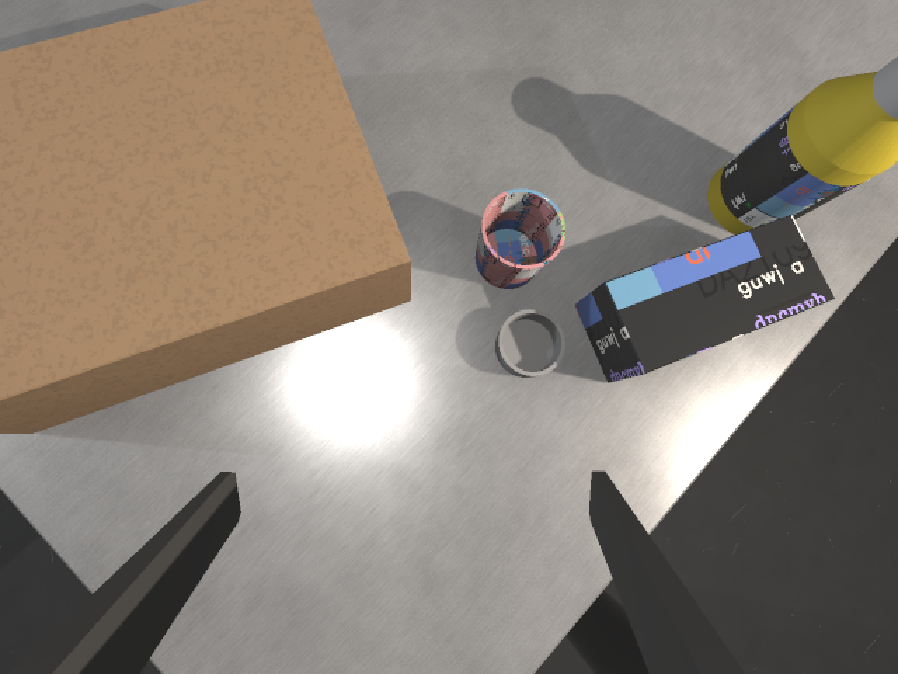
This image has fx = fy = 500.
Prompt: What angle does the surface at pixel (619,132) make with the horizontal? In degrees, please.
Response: 0 degrees

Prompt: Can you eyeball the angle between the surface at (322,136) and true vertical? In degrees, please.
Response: 90 degrees

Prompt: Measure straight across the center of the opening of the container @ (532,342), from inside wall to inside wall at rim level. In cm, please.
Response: 3.5 centimeters

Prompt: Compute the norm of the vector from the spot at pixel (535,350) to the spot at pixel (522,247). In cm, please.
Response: 6.7 centimeters

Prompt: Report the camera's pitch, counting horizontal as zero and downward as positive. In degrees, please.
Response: 79 degrees

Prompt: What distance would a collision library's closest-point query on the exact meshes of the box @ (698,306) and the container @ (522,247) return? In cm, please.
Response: 2.9 centimeters

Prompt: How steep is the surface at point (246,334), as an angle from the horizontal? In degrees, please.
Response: 90 degrees

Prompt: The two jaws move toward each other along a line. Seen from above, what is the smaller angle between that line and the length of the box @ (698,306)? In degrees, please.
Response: 21 degrees

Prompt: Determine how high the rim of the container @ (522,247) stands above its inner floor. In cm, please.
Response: 4.6 centimeters

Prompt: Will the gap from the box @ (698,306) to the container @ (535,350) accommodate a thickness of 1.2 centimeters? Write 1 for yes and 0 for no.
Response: 1

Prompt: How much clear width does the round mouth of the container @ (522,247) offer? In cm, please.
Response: 4.3 centimeters

